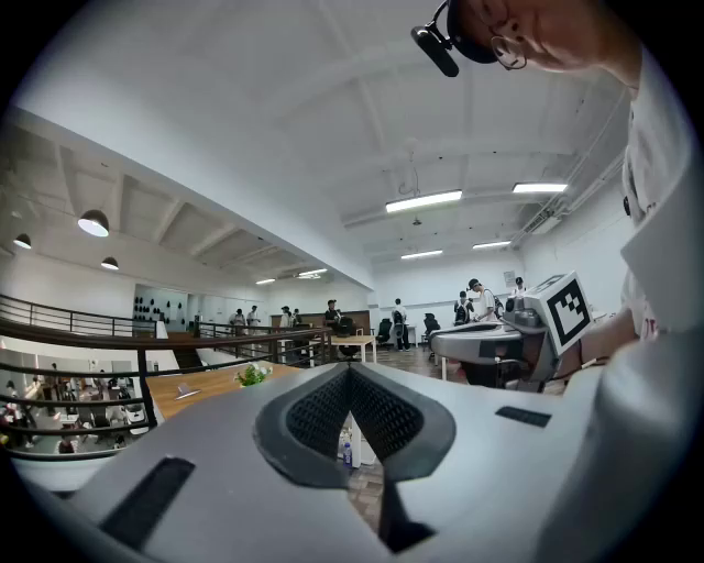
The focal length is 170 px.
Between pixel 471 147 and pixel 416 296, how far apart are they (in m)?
4.63

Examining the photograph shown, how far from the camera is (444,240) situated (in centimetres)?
498.4

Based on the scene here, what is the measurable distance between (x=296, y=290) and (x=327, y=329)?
172.15 inches

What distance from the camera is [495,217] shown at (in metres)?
3.60

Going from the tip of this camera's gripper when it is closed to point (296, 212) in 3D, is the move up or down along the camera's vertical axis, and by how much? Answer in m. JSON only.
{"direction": "up", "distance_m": 1.102}

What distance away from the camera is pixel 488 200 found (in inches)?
111.98

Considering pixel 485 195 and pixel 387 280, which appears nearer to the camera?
pixel 485 195

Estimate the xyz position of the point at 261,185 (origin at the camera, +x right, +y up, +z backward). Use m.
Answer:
(-1.059, 1.176, -1.696)

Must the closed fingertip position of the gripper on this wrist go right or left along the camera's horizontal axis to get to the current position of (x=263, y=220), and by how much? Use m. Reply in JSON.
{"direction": "left", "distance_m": 0.981}

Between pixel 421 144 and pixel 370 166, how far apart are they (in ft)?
3.07

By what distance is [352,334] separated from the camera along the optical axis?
3.70 m

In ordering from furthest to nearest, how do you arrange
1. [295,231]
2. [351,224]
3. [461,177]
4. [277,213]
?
[351,224], [461,177], [295,231], [277,213]

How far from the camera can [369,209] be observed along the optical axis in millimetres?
3688

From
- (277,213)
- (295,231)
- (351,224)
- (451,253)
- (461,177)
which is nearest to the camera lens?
(277,213)

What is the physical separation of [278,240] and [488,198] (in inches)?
169.74

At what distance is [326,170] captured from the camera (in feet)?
8.55

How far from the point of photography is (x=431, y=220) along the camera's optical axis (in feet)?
12.99

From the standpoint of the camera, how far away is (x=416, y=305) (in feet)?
18.38

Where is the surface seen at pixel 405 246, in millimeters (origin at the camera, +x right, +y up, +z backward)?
(1852, 1195, -5288)

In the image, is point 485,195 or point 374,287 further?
point 374,287

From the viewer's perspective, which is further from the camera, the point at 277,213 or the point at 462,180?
the point at 462,180

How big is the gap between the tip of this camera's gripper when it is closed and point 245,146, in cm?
245.4

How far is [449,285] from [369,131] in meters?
5.23

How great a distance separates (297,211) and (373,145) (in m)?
1.59

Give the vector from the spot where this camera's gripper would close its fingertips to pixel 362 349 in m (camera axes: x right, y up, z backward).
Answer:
(0.224, -1.135, -2.738)

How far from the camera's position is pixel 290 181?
7.334 feet

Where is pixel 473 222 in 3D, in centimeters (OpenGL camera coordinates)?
(353.7, 172.0, -395.0)
